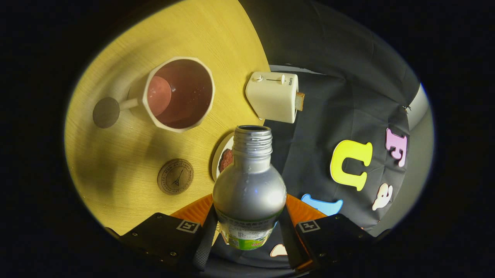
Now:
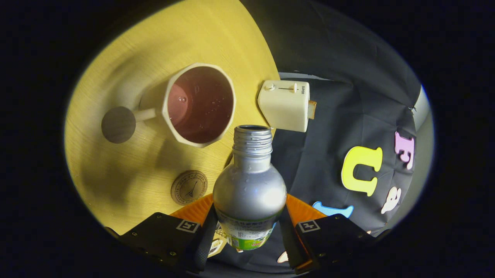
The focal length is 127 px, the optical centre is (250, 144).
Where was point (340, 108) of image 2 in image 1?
[331, 102]
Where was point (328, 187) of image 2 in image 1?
[317, 180]
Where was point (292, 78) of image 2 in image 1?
[283, 71]
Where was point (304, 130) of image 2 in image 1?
[292, 121]
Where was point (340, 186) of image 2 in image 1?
[329, 179]
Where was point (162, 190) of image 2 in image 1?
[149, 178]
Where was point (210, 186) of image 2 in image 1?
[196, 175]
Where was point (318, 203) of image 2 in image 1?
[307, 195]
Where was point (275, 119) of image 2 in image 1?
[263, 109]
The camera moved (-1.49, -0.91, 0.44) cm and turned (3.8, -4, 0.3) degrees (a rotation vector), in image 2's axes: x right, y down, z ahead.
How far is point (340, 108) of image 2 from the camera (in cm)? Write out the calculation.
In image 1: (331, 102)
Lens distortion: too large to triangulate
Estimated depth ≈ 62.2 cm
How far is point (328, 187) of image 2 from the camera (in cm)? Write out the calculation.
In image 1: (317, 180)
Lens distortion: too large to triangulate
Estimated depth ≈ 53.7 cm
